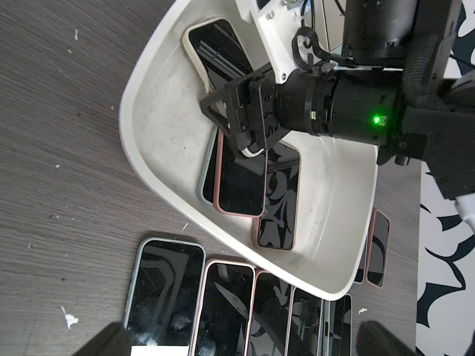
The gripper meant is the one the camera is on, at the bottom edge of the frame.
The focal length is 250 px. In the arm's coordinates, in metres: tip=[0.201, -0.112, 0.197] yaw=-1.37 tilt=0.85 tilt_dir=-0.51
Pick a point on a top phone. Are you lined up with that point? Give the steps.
Top phone: at (165, 286)
Spot straight below the gripper: (124, 275)
Gap right in the image: about 0.041 m
Gap up in the image: about -0.013 m
Image right, in the arm's axes = (cos(yaw), sin(yaw)) = (cos(-1.37), sin(-1.37)) = (0.199, -0.980)
Image up, in the arm's axes = (-sin(yaw), cos(yaw)) = (0.980, 0.199)
Move = gap right * image right + gap up * image up = 0.041 * (0.199, -0.980) + (-0.013) * (0.980, 0.199) = (-0.005, -0.043) m
Target = tip + move = (0.201, -0.112) + (-0.005, -0.043) = (0.196, -0.155) m
Distance to move = sqrt((-0.005)^2 + (-0.043)^2) = 0.043 m
Lined up (within 0.02 m)? 0.043 >= 0.02, so no
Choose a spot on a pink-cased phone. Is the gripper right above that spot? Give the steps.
Pink-cased phone: at (211, 261)
Spot straight below the gripper: (124, 275)
Gap right in the image: about 0.097 m
Gap up in the image: about 0.007 m
Image right, in the arm's axes = (cos(yaw), sin(yaw)) = (cos(-1.37), sin(-1.37)) = (0.199, -0.980)
Image up, in the arm's axes = (-sin(yaw), cos(yaw)) = (0.980, 0.199)
Move = gap right * image right + gap up * image up = 0.097 * (0.199, -0.980) + 0.007 * (0.980, 0.199) = (0.026, -0.094) m
Target = tip + move = (0.201, -0.112) + (0.026, -0.094) = (0.227, -0.206) m
Distance to move = sqrt(0.026^2 + (-0.094)^2) = 0.098 m
Lined up (within 0.02 m)? 0.098 >= 0.02, so no
